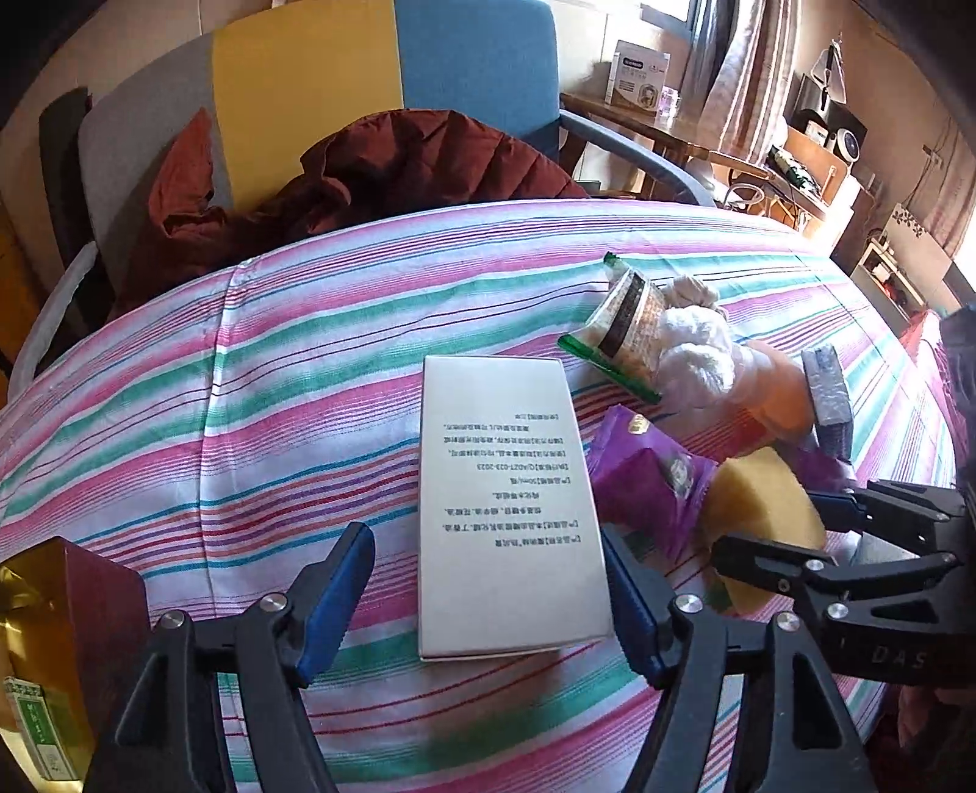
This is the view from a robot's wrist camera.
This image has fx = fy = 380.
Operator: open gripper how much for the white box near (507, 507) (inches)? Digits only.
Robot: 2.0
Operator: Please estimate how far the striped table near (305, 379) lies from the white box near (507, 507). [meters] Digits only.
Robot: 0.141
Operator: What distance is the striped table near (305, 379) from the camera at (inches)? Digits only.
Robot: 7.4
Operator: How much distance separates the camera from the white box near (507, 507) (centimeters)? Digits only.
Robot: 10.1
